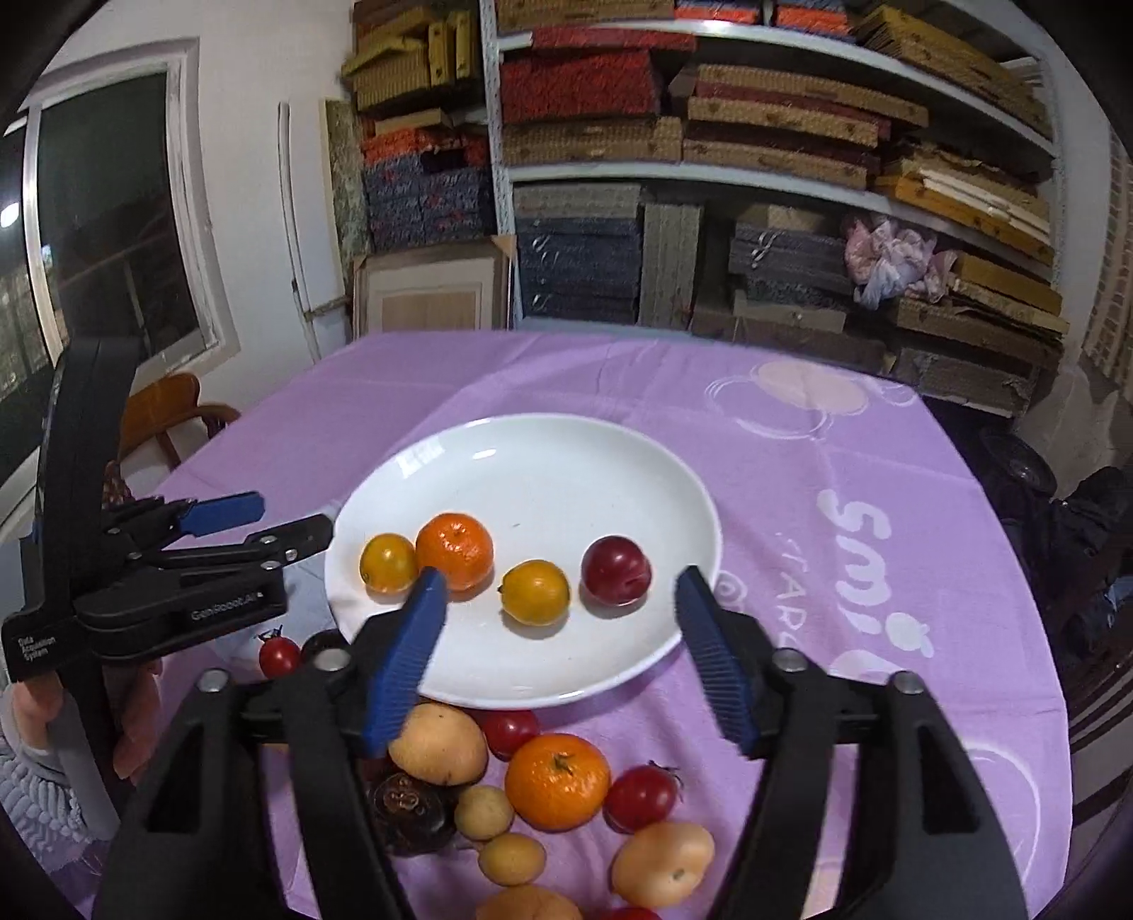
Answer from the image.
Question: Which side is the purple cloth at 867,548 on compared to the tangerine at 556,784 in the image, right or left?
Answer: right

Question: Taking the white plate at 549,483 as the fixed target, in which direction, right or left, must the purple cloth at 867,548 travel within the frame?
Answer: left

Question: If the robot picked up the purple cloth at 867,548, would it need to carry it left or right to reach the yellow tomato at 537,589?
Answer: left

